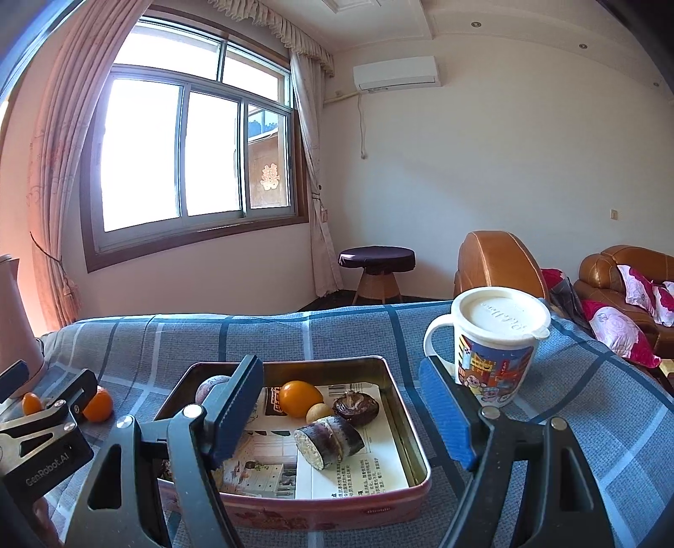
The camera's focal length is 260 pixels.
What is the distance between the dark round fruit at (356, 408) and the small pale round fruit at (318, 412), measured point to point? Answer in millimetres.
~33 mm
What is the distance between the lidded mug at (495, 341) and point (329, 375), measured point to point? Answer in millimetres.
~160 mm
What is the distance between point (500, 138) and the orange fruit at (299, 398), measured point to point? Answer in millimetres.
~2472 mm
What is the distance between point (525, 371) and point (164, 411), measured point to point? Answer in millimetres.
~322 mm
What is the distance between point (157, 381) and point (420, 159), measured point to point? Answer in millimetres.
~2382 mm
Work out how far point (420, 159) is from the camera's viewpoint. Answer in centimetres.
Point (420, 159) sits about 202.2 cm away.
